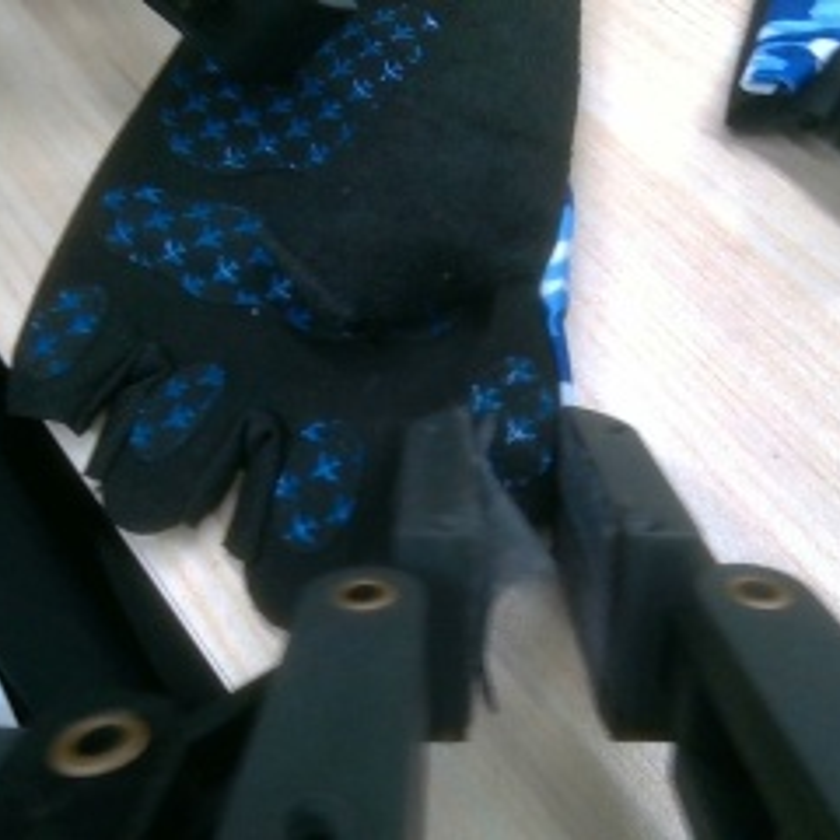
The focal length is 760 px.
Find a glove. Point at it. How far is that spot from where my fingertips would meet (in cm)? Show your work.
Where the fingertips would meet: at (503, 464), depth ≈ 11.2 cm
Glove: at (288, 302), depth ≈ 9.8 cm
Forward = object depth - fingertip depth = 9.8 - 11.2 = -1.4 cm
Right of the fingertips ≈ -2.9 cm
Down from the fingertips ≈ -2.1 cm
Total distance = √(forward² + right² + down²) = √((-1.4)² + (-2.9)² + (-2.1)²) = 3.8 cm
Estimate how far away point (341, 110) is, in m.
0.110
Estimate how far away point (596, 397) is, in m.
0.119
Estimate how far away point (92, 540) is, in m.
0.207
